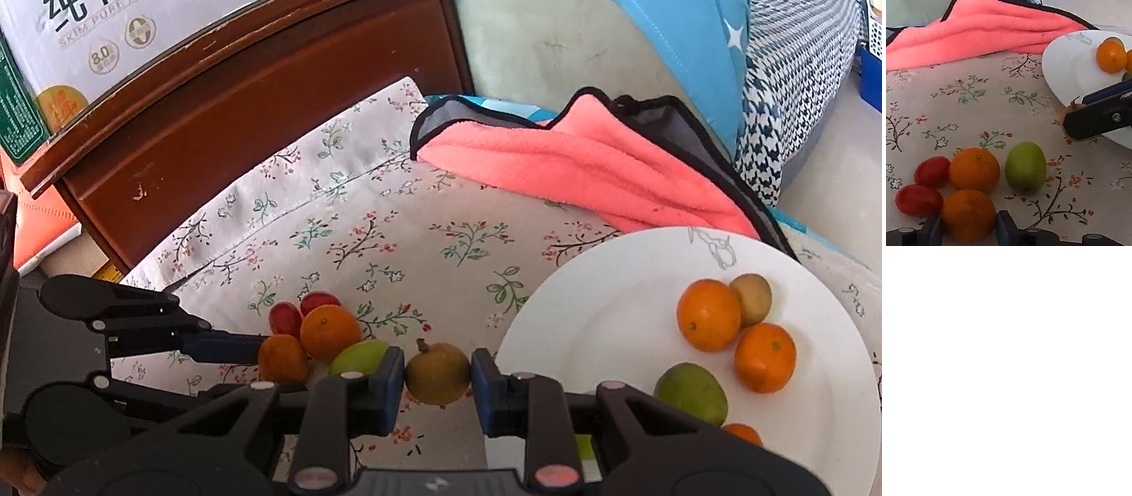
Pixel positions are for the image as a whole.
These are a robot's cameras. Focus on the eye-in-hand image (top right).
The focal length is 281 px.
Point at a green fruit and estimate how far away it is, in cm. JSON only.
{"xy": [1026, 167], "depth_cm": 16.8}
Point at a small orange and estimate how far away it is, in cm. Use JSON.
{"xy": [969, 216], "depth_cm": 14.0}
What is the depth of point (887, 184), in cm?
19.4
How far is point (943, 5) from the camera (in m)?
0.369
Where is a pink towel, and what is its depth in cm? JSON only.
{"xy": [971, 38], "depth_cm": 29.4}
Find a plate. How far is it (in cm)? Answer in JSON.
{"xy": [1062, 71], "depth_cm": 25.3}
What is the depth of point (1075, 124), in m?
0.159
